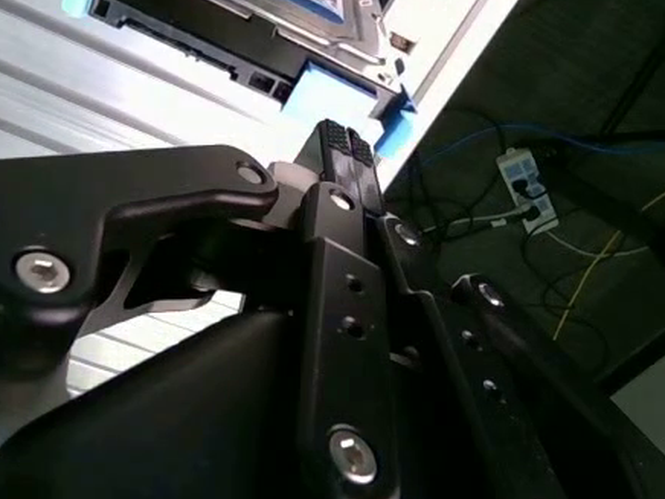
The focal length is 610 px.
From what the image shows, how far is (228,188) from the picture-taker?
0.347ft

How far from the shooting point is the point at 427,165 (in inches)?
53.84

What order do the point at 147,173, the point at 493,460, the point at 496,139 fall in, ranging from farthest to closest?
1. the point at 496,139
2. the point at 147,173
3. the point at 493,460

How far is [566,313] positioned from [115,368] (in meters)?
1.394

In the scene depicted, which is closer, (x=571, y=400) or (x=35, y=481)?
(x=35, y=481)

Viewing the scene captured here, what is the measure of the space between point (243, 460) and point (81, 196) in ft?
0.141

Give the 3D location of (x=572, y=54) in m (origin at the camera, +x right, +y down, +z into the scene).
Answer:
(0.481, -0.392, 1.205)

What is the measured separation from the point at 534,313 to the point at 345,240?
1638 mm

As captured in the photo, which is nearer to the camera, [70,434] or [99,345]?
[70,434]

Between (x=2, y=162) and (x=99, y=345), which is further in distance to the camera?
(x=99, y=345)

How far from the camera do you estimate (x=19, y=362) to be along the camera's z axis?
6.9cm

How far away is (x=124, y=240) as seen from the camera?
0.090 metres

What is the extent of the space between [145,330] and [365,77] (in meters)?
0.362

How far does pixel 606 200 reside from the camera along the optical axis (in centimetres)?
140.7

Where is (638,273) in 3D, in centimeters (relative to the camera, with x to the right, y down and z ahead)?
(76.9, 5.9, 156.5)

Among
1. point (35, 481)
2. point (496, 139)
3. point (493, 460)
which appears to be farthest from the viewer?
point (496, 139)

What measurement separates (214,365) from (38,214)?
0.100 ft

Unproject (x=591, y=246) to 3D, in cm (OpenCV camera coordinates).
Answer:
(62.8, -1.0, 150.4)

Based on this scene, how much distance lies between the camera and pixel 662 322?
168.3cm

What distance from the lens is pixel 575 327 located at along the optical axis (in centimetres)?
168.4

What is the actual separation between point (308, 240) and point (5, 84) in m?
0.330

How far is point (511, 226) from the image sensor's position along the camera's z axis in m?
1.467

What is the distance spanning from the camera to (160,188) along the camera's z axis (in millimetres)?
96
